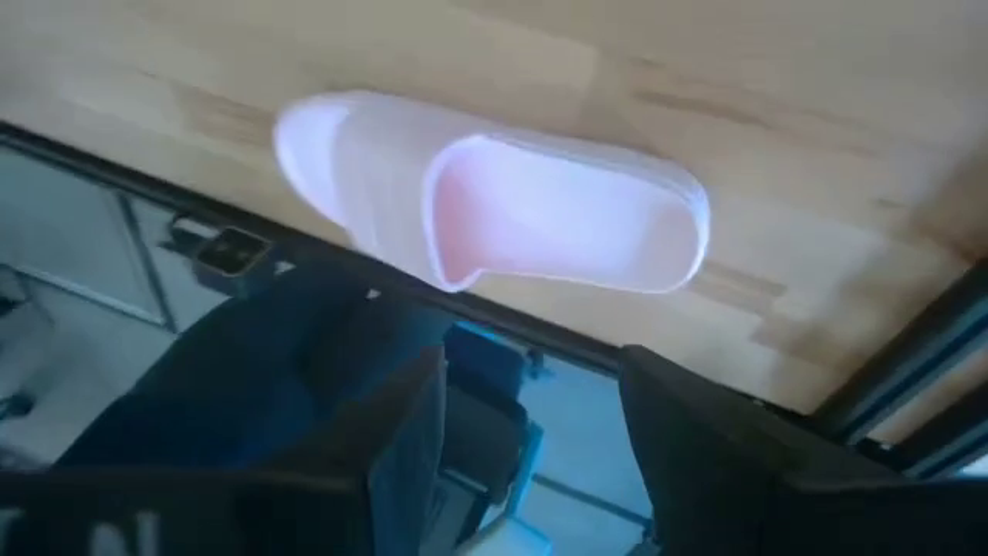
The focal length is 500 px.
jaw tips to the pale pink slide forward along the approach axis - 17.1 cm
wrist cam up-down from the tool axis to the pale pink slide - up 0.3 cm
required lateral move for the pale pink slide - left
